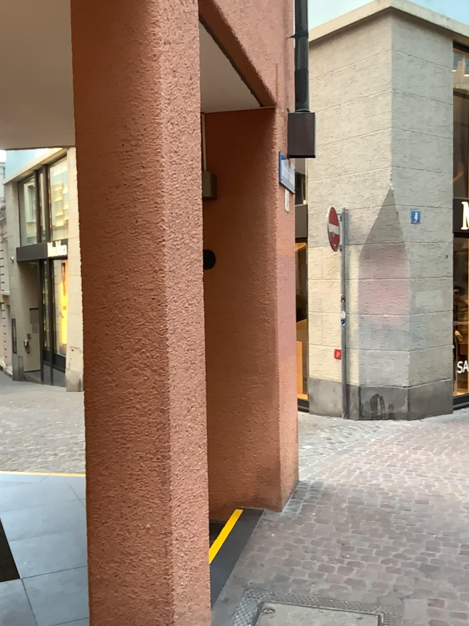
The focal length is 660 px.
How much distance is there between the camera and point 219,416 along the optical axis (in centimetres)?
461

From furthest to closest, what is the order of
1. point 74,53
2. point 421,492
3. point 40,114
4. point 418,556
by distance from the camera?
1. point 421,492
2. point 40,114
3. point 418,556
4. point 74,53

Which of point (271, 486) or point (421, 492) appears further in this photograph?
point (421, 492)

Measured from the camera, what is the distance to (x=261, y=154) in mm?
4340

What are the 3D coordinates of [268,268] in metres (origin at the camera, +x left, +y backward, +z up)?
(-0.22, -4.40, 0.30)

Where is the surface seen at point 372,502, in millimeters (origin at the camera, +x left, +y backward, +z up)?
(-992, -4767, -1358)

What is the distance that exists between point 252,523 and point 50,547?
4.23 ft

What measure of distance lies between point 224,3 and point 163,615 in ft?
8.46

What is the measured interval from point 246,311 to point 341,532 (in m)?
1.53

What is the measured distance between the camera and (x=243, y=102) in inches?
161

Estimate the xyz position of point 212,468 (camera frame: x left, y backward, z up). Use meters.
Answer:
(0.15, -4.66, -1.10)

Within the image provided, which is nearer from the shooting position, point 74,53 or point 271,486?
point 74,53

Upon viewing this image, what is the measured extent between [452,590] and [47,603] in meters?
2.08

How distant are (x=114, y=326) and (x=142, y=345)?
4.3 inches

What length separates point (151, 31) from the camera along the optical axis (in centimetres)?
208

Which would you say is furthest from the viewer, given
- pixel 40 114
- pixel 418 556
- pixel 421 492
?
pixel 421 492

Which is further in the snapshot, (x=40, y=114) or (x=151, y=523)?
(x=40, y=114)

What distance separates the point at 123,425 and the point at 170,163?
2.86 ft

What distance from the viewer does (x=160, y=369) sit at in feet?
7.05

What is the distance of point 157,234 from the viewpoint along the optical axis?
2.13 m

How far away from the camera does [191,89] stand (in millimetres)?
2252

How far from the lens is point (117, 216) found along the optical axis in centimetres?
203

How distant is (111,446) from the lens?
2.09 meters
